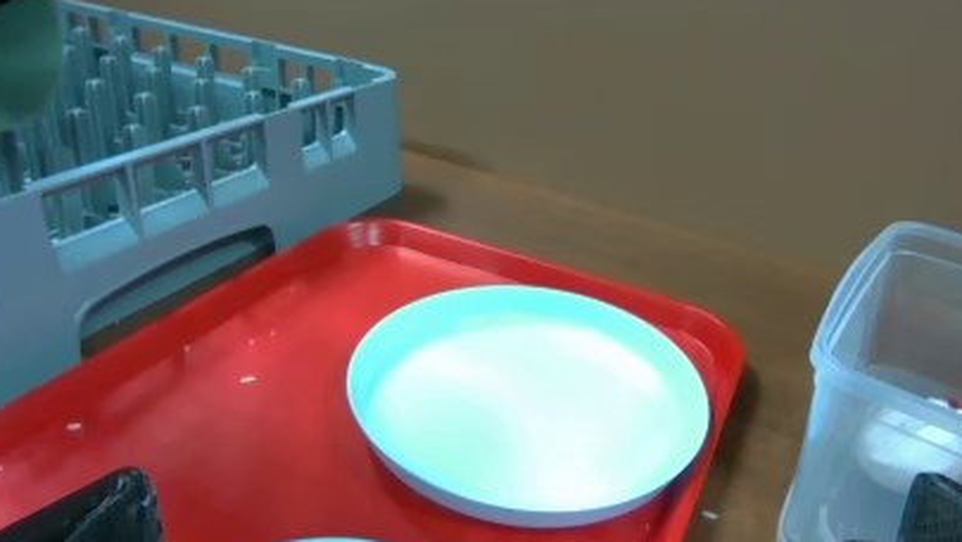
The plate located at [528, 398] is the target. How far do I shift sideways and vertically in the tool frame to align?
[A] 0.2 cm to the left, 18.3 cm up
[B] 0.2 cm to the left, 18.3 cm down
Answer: [B] 0.2 cm to the left, 18.3 cm down
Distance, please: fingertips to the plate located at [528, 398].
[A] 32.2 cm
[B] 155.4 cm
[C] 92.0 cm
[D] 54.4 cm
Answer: [A] 32.2 cm
